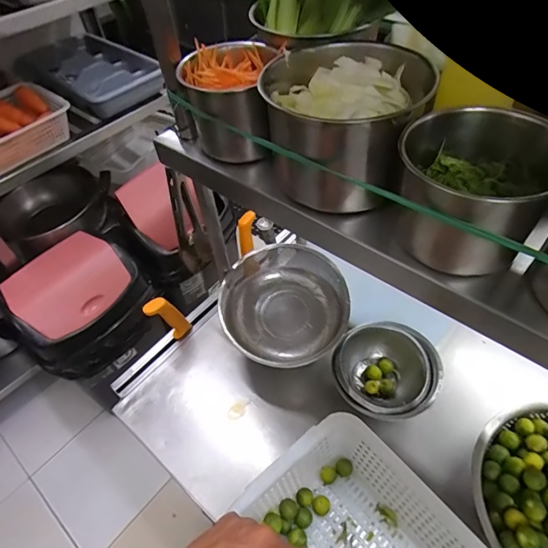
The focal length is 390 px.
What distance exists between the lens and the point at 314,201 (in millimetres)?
414

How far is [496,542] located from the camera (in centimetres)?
48.7

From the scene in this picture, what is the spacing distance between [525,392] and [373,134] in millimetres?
598

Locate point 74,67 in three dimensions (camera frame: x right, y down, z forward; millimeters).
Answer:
(-700, -723, 1373)

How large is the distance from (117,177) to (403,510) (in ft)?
4.285

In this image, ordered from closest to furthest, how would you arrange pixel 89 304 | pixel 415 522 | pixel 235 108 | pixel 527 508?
pixel 235 108 < pixel 527 508 < pixel 415 522 < pixel 89 304

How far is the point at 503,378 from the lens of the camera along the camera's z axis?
2.302 ft

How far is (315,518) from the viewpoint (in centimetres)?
56.1

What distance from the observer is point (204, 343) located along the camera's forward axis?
2.546 ft

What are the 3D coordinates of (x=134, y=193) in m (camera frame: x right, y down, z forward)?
(-0.486, -0.282, 1.368)

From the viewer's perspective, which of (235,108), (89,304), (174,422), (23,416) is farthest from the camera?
(23,416)

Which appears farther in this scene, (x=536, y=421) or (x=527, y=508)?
(x=536, y=421)

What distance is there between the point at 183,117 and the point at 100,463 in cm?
144.0

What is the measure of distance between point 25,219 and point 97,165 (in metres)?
0.377

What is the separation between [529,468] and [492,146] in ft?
1.493

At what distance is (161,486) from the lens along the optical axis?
139.2 centimetres

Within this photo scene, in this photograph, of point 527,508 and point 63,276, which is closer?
point 527,508

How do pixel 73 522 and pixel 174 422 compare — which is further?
pixel 73 522

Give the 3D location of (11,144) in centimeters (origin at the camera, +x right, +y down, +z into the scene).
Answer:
(-69.8, -34.4, 103.9)

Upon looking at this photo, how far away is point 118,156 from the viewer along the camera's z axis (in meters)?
1.754

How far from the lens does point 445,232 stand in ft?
1.080

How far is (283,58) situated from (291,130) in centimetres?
8.4

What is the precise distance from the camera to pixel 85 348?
3.857 ft
